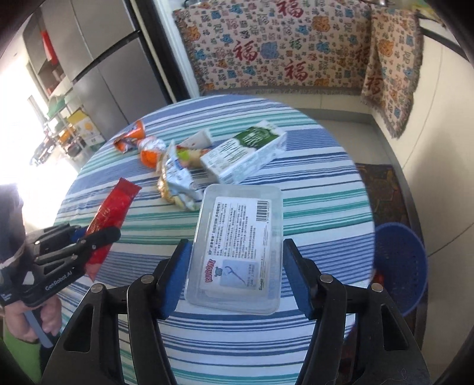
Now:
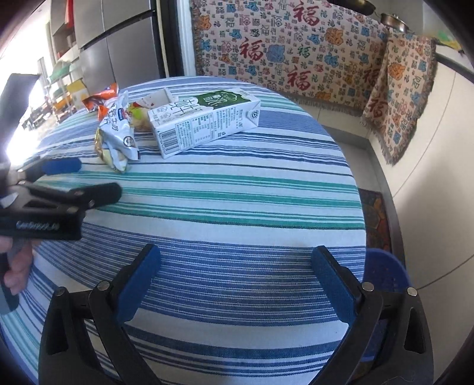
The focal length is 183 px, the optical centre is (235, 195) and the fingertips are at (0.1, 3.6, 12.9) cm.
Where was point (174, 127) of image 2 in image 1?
[232, 171]
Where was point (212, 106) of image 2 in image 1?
[252, 147]
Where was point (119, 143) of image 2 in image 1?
[186, 189]
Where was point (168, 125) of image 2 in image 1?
[227, 171]
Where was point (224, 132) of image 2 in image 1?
[264, 163]
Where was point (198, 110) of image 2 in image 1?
[243, 153]
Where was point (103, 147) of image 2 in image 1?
[172, 194]
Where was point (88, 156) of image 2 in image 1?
[146, 198]
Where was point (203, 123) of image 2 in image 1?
[250, 163]
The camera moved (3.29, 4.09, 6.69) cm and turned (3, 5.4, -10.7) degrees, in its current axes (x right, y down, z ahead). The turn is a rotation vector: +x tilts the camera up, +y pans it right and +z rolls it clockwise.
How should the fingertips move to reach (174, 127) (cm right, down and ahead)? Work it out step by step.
Match in image 1: (232, 171)
Lens distortion: too large to triangulate
Depth by eye ≈ 14.6 cm
Right of the camera ≈ -5.3 cm
Down from the camera ≈ -6.0 cm
From the fingertips = (right, down, depth) - fingertips = (-5.3, -6.0, 14.6) - (0.1, 3.6, 12.9) = (-5.4, -9.6, 1.7) cm
Is that point where the fingertips would close? no
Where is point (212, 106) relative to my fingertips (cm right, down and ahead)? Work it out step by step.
Match in image 1: (252, 147)
Lens distortion: too large to triangulate
Depth by eye ≈ 16.1 cm
Right of the camera ≈ -2.2 cm
Down from the camera ≈ -8.6 cm
From the fingertips = (right, down, depth) - fingertips = (-2.2, -8.6, 16.1) - (0.1, 3.6, 12.9) = (-2.3, -12.2, 3.2) cm
Is that point where the fingertips would close? no
